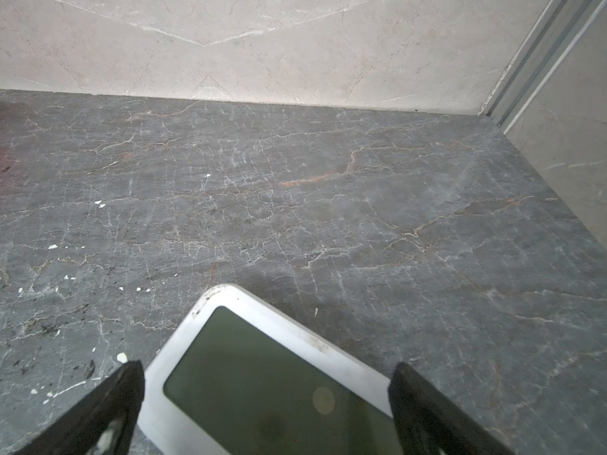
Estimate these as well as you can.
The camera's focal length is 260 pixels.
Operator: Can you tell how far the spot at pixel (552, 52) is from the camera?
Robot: approx. 0.36 m
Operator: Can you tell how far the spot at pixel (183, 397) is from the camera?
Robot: approx. 0.11 m
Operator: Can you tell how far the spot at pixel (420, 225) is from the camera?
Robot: approx. 0.26 m
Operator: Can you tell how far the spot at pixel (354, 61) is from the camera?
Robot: approx. 0.37 m
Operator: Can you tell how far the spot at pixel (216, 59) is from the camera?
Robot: approx. 0.36 m
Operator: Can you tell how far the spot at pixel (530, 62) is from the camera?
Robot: approx. 0.38 m
